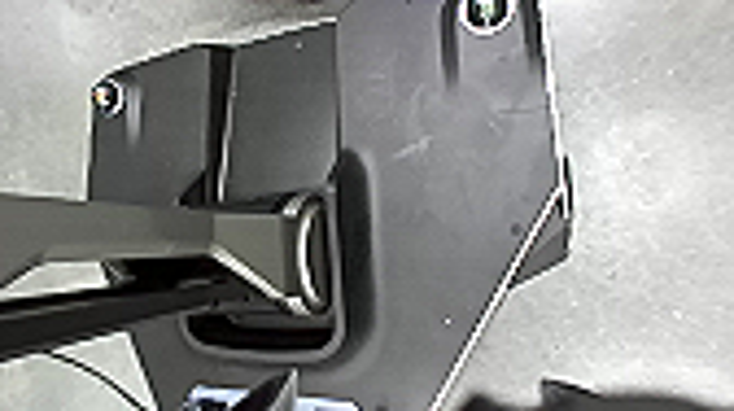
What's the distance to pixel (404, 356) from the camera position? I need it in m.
0.397 m.
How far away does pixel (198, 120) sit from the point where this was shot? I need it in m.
0.538 m.
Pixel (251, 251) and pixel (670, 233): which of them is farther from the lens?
Pixel (670, 233).
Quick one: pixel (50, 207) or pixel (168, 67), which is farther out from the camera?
Pixel (168, 67).
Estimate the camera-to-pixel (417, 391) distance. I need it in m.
0.391 m.
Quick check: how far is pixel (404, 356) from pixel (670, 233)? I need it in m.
0.479 m.
